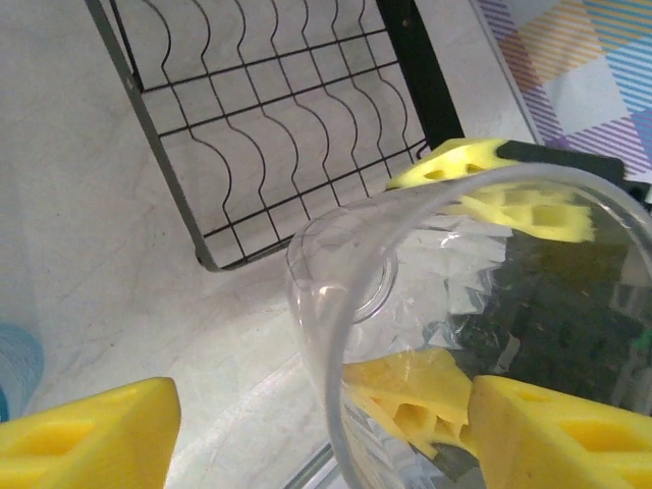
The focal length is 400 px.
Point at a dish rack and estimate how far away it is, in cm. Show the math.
Pixel: (279, 109)
Endpoints: (148, 140), (421, 20)
Size in pixels = √((421 - 148)² + (140 - 20)²) = 298 px
Physical size ≈ 28.8 cm
Depth = focal length · physical size / size in pixels = 400 · 28.8 / 298 = 38.7 cm
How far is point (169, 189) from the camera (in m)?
0.349
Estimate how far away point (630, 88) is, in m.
0.517
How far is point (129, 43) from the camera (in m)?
0.341
